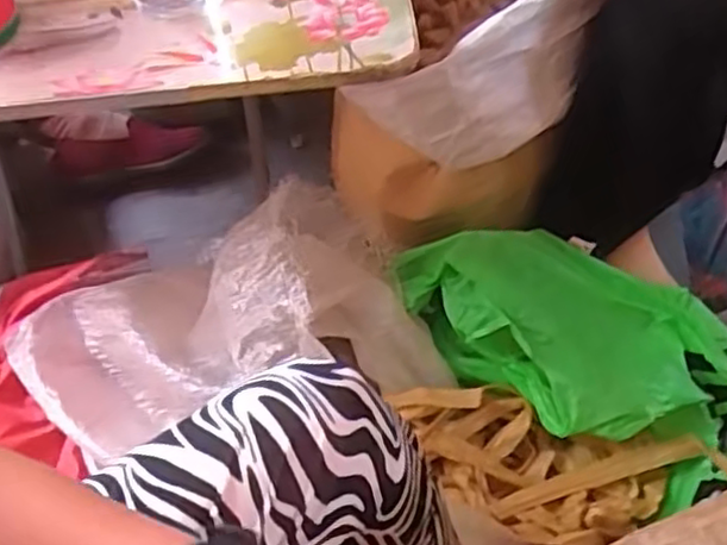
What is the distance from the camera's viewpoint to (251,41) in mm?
597

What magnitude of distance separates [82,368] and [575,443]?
52.6 cm

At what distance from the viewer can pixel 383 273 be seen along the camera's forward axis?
82.0 centimetres

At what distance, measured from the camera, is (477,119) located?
0.705m

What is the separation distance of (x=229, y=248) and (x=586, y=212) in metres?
0.398

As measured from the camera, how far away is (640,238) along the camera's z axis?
807mm

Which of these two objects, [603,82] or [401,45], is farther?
[603,82]

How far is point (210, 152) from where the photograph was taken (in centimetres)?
121.6

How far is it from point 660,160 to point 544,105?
149mm

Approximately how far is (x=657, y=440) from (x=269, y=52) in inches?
22.48

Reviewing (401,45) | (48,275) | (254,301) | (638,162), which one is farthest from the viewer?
(48,275)

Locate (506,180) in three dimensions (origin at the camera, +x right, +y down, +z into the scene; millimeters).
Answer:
(146, -94, 789)

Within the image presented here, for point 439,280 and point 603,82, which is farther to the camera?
point 439,280

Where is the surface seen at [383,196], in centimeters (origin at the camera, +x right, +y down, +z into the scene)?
(2.2, -8.1, 82.8)

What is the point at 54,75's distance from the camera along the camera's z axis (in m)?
0.587

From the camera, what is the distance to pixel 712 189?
745mm

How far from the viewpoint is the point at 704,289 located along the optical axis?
0.751 meters

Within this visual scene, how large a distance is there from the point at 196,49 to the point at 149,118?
25.47 inches

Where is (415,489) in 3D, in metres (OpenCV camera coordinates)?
(0.037, 0.153, 0.542)

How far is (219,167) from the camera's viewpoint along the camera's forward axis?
1.247m

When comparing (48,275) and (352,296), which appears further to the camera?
(48,275)

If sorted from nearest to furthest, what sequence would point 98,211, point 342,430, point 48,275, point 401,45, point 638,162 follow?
point 342,430
point 401,45
point 638,162
point 48,275
point 98,211

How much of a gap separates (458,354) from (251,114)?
1.677 ft
